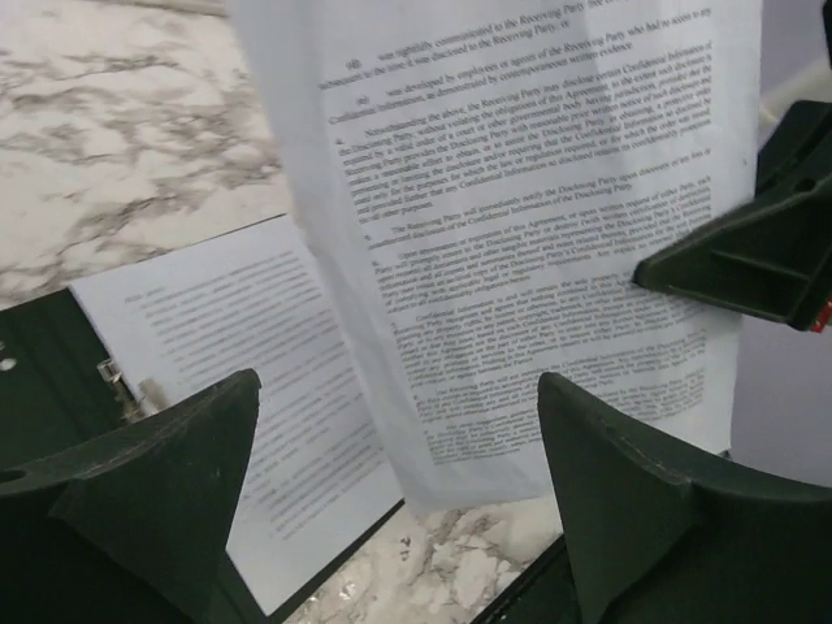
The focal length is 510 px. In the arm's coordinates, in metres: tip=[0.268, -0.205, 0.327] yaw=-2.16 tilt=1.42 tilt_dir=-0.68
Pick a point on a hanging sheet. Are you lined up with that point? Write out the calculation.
Hanging sheet: pixel (519, 234)
Spot straight below the gripper: (190, 519)
Gap right in the image: about 0.065 m
Gap up in the image: about 0.088 m
Image right, in the arm's axes = (cos(yaw), sin(yaw)) = (cos(-2.16), sin(-2.16)) = (-0.556, -0.831)
Image up, in the arm's axes = (-sin(yaw), cos(yaw)) = (0.831, -0.556)
Move = gap right * image right + gap up * image up = 0.065 * (-0.556, -0.831) + 0.088 * (0.831, -0.556) = (0.037, -0.103) m
New position = tip + move = (0.268, -0.205) + (0.037, -0.103) = (0.305, -0.308) m
Length of the move = sqrt(0.037^2 + (-0.103)^2) = 0.109 m
Lined up (within 0.02 m)? 0.109 >= 0.02, so no
